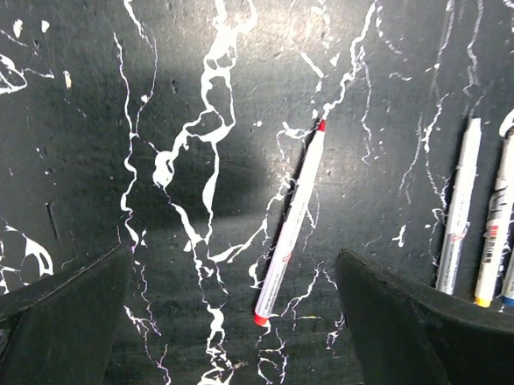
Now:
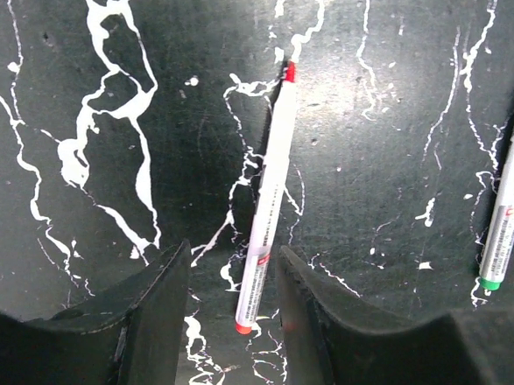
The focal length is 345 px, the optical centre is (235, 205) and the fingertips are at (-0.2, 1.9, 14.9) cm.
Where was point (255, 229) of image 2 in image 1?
[283, 235]
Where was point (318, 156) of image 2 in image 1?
[331, 184]
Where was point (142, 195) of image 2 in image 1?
[205, 199]
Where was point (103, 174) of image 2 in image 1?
[182, 180]
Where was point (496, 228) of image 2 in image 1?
[447, 251]
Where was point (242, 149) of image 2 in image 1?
[282, 173]
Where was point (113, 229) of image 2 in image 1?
[177, 224]
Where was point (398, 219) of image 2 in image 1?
[380, 238]
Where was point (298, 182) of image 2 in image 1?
[315, 202]
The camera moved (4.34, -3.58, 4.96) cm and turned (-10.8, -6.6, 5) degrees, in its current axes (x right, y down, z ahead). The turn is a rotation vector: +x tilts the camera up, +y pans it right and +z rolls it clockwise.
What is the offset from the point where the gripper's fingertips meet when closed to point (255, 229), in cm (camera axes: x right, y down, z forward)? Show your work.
Match in image 1: (283, 235)
Lens distortion: small
With the camera's turn undone = (283, 235) rotated by (10.8, 6.6, -5) degrees = (324, 164)
Shift in x = 324 - 255 = 69 px
Pixels from centre = 324 - 235 = 89 px
Depth = (focal length * move right - pixels from centre * move ahead) / shift = (345 * 4.34 - 89 * 4.96) / 69 = (1497.3 - 441.44) / 69 = 1055.86 / 69 = 15.3 cm
Right of the camera = (x - centre x) * depth / focal length = (255 - 235) * 15.3 / 345 = 0.9 cm
Down from the camera = (y - centre y) * depth / focal length = (229 - 205) * 15.3 / 345 = 1.1 cm
From the fingertips = (right, down, depth) - fingertips = (0.9, 1.1, 15.3) - (-0.2, 1.9, 14.9) = (1.1, -0.8, 0.4) cm
If I closed now, would that point be between the fingertips? maybe
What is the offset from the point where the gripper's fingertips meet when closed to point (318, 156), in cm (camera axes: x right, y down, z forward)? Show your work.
Match in image 1: (331, 184)
Lens distortion: small
With the camera's turn undone = (331, 184) rotated by (10.8, 6.6, -5) degrees = (374, 104)
Shift in x = 374 - 318 = 56 px
Pixels from centre = 374 - 235 = 139 px
Depth = (focal length * move right - pixels from centre * move ahead) / shift = (345 * 4.34 - 139 * 4.96) / 56 = (1497.3 - 689.44) / 56 = 807.86 / 56 = 14.4 cm
Right of the camera = (x - centre x) * depth / focal length = (318 - 235) * 14.4 / 345 = 3.5 cm
Down from the camera = (y - centre y) * depth / focal length = (156 - 205) * 14.4 / 345 = -2.0 cm
From the fingertips = (right, down, depth) - fingertips = (3.5, -2.0, 14.4) - (-0.2, 1.9, 14.9) = (3.7, -3.9, -0.5) cm
If I closed now, would that point be between the fingertips? no
